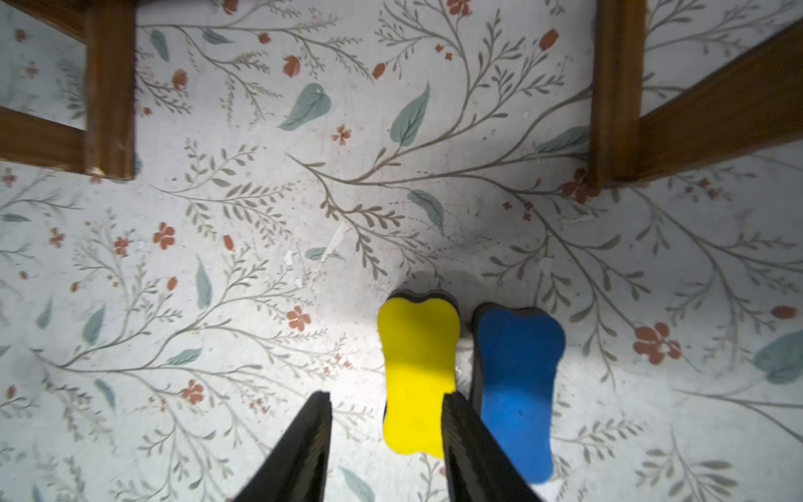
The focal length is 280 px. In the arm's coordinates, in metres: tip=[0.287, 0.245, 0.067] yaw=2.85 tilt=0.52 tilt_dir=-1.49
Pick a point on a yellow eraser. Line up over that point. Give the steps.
Yellow eraser: pixel (415, 369)
Where the gripper would land: (407, 361)
Error right in the image ~ 0.004 m
Error up in the image ~ -0.003 m
Image right, in the arm's axes = (cos(yaw), sin(yaw)) = (cos(2.85), sin(2.85)) = (-0.958, 0.287)
Image up, in the arm's axes = (-sin(yaw), cos(yaw)) = (-0.287, -0.958)
Move = error right * image right + error up * image up = 0.004 * (-0.958, 0.287) + (-0.003) * (-0.287, -0.958) = (-0.003, 0.004) m
Target = tip + move = (0.287, 0.245) + (-0.003, 0.004) = (0.284, 0.249) m
Distance to move = sqrt((-0.003)**2 + 0.004**2) = 0.005 m
Lined up before moving (within 0.02 m)? 0.005 < 0.02, so yes
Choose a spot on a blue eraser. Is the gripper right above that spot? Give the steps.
Blue eraser: pixel (517, 383)
Where the gripper would land: (407, 361)
Error right in the image ~ 0.049 m
Error up in the image ~ -0.005 m
Image right, in the arm's axes = (cos(yaw), sin(yaw)) = (cos(2.85), sin(2.85)) = (-0.958, 0.287)
Image up, in the arm's axes = (-sin(yaw), cos(yaw)) = (-0.287, -0.958)
Move = error right * image right + error up * image up = 0.049 * (-0.958, 0.287) + (-0.005) * (-0.287, -0.958) = (-0.046, 0.019) m
Target = tip + move = (0.287, 0.245) + (-0.046, 0.019) = (0.241, 0.264) m
Distance to move = sqrt((-0.046)**2 + 0.019**2) = 0.050 m
Lined up (within 0.02 m)? 0.050 >= 0.02, so no
